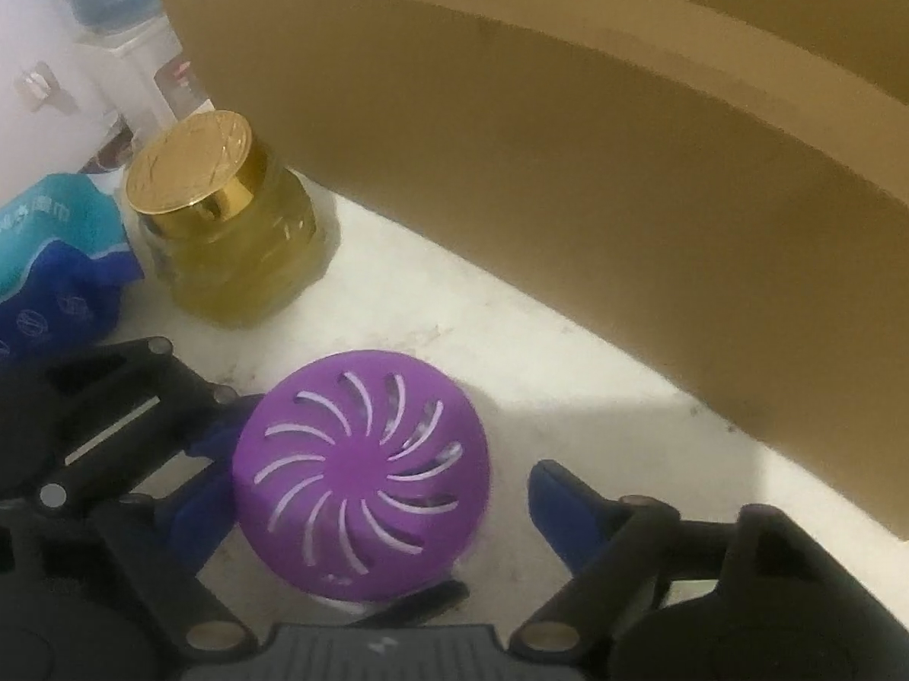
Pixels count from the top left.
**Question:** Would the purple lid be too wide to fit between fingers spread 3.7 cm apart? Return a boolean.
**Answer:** true

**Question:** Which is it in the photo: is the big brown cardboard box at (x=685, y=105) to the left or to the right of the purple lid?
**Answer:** right

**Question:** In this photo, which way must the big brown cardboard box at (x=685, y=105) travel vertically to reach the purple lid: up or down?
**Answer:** down

